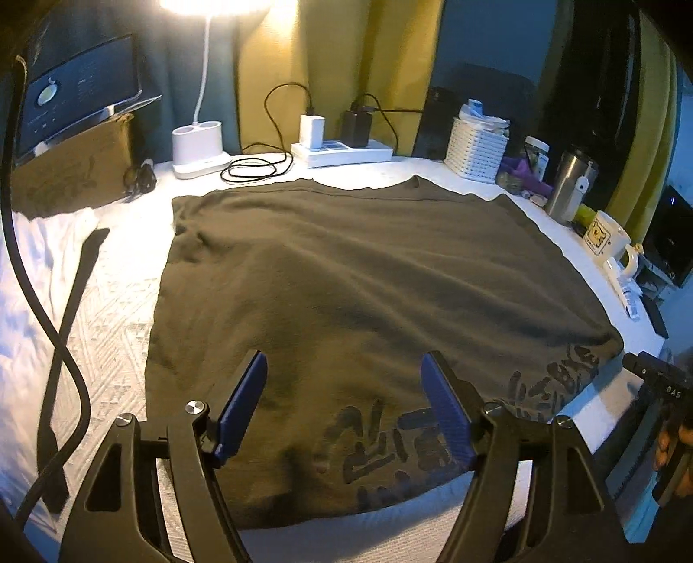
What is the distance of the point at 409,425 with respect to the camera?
0.454 feet

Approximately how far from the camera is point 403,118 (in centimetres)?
44.6

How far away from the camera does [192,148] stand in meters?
0.35

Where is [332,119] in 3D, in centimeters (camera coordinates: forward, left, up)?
(43.1, 2.4, 31.5)

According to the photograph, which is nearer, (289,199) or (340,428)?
(340,428)

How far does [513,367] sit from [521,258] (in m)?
0.17

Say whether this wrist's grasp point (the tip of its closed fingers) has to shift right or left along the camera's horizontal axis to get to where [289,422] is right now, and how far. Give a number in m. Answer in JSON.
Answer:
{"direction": "left", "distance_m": 0.031}

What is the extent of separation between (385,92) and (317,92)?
134 mm

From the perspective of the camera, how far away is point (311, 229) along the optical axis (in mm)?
243

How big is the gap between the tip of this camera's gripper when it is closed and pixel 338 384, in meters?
0.03

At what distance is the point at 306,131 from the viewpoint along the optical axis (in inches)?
15.66

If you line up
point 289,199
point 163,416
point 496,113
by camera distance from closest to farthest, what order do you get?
1. point 163,416
2. point 289,199
3. point 496,113

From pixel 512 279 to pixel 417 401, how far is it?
0.605 feet

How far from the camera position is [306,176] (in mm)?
385

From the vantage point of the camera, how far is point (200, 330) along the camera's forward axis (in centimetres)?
17.1

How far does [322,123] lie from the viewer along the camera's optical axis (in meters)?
0.39

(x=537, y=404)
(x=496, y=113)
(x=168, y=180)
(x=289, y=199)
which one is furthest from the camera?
(x=496, y=113)

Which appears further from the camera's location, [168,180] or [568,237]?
[568,237]

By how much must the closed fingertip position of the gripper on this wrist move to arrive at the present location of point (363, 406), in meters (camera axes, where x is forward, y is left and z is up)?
(0.014, -0.011, -0.035)

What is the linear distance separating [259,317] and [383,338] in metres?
0.09

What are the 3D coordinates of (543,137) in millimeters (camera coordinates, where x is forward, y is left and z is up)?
(481, -532, 400)

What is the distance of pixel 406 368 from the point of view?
0.17 metres

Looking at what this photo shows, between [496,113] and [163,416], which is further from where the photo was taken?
[496,113]

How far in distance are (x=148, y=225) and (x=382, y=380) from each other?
12.20 inches

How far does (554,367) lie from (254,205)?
0.35 meters

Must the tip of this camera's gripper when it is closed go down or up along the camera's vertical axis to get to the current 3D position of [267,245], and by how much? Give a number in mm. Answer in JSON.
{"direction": "up", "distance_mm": 67}

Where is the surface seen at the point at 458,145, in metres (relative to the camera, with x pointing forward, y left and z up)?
(0.466, -0.237, 0.295)
